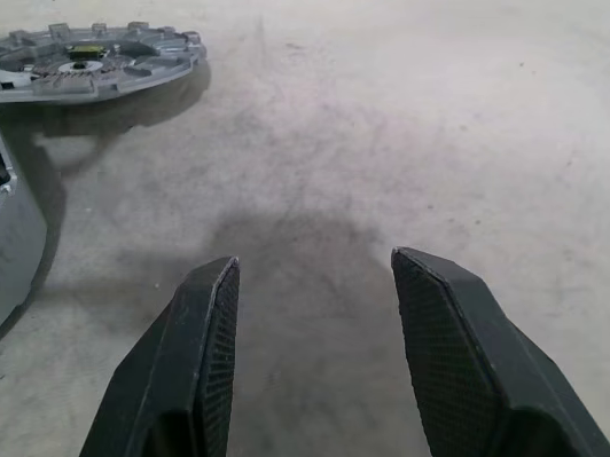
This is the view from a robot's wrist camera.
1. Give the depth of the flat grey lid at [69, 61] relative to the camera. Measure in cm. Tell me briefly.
Maybe 16.9 cm.
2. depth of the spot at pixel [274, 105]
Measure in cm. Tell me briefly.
17.8 cm, roughly.
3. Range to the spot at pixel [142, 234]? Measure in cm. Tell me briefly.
13.5 cm from the camera.
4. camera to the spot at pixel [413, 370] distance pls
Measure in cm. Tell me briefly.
It's about 8.7 cm away.
